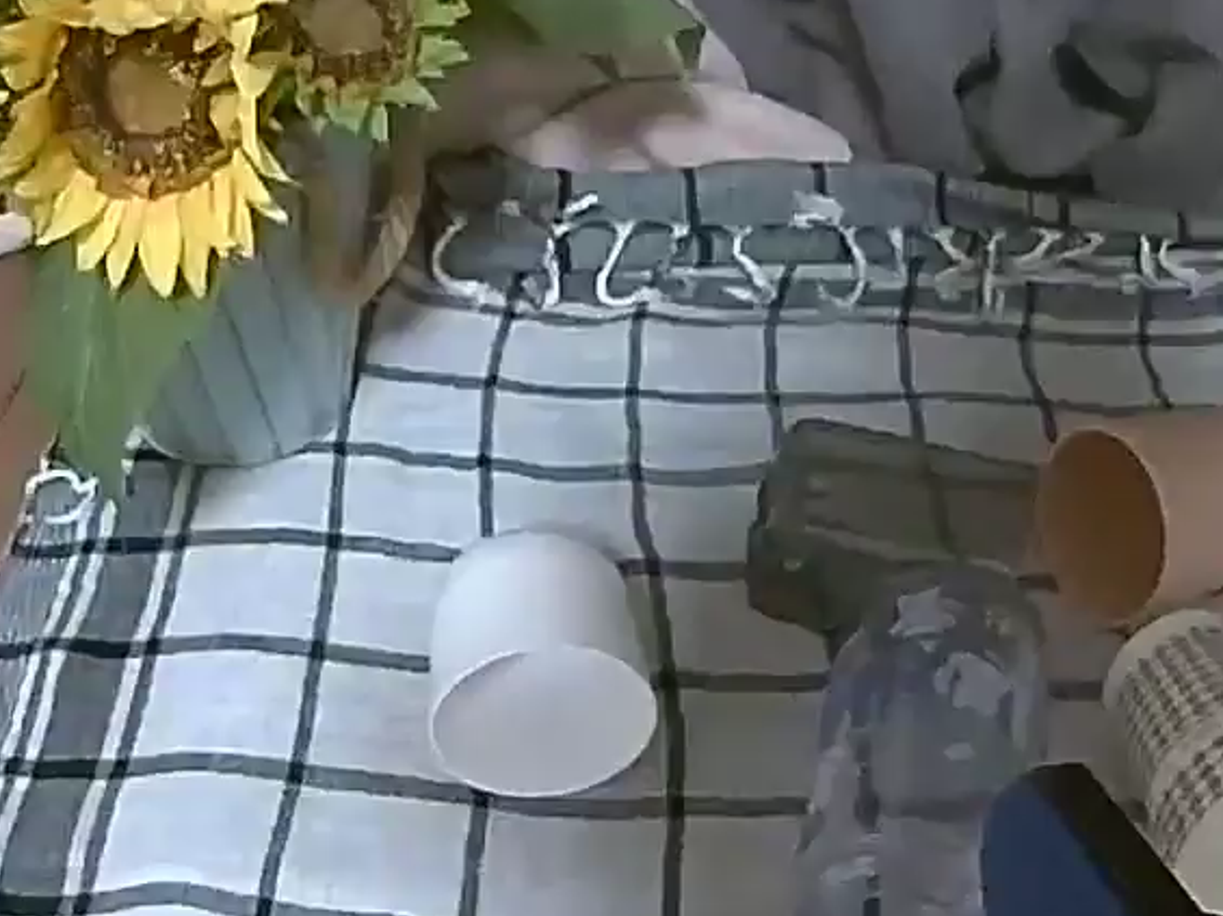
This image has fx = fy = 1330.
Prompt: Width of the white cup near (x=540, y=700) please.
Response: 6.2 centimetres

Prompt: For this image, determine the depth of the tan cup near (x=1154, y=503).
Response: 41.8 centimetres

